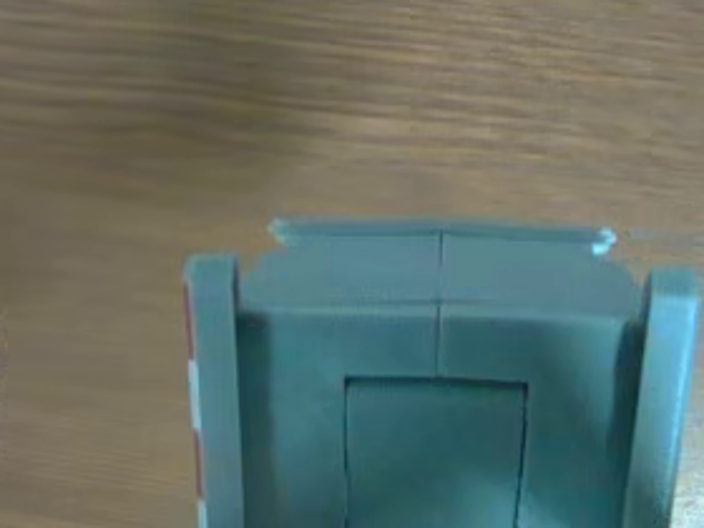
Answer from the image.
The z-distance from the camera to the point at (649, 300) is 7.9 cm.
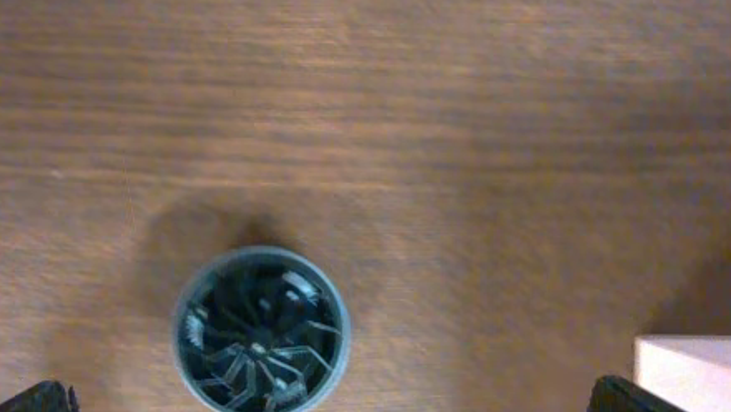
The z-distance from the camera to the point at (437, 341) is 18.9 cm.
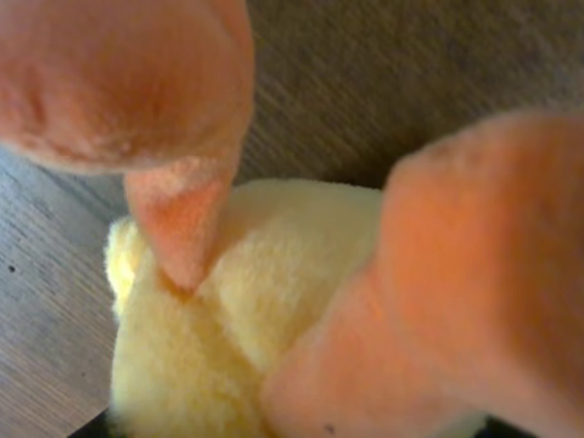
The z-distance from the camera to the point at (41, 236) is 12.0 cm.
